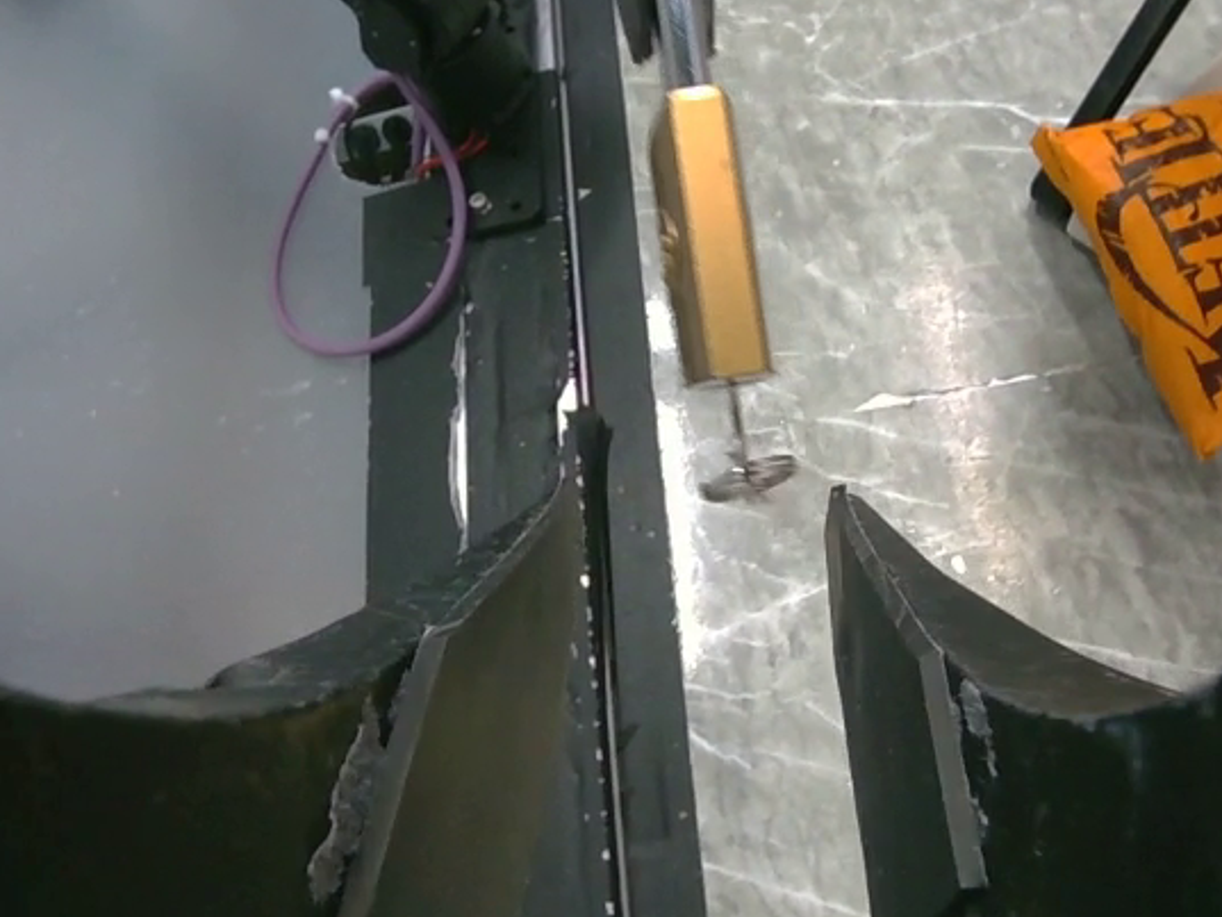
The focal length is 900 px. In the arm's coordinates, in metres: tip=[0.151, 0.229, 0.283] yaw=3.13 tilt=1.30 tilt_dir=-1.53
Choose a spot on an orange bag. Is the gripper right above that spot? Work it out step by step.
Orange bag: at (1198, 194)
Spot straight below the gripper: (833, 694)
Offset right in the picture ≈ 0.171 m
Offset up in the picture ≈ 0.197 m
Picture right, in the arm's axes = (cos(yaw), sin(yaw)) = (cos(3.13), sin(3.13)) = (-1.000, 0.012)
Picture up, in the arm's axes = (-sin(yaw), cos(yaw)) = (-0.012, -1.000)
Move = offset right × picture right + offset up × picture up = 0.171 × (-1.000, 0.012) + 0.197 × (-0.012, -1.000) = (-0.173, -0.195) m
Target = tip + move = (0.151, 0.229) + (-0.173, -0.195) = (-0.022, 0.034) m
Length of the move = √((-0.173)² + (-0.195)²) = 0.261 m
Lined up (within 0.02 m)? 0.261 ≥ 0.02, so no
